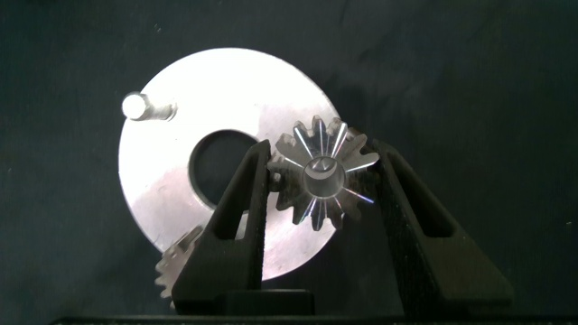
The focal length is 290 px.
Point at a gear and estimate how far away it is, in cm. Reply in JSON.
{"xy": [320, 163], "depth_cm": 10.2}
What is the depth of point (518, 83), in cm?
15.1
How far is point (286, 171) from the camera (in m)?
0.10
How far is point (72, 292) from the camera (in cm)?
20.2
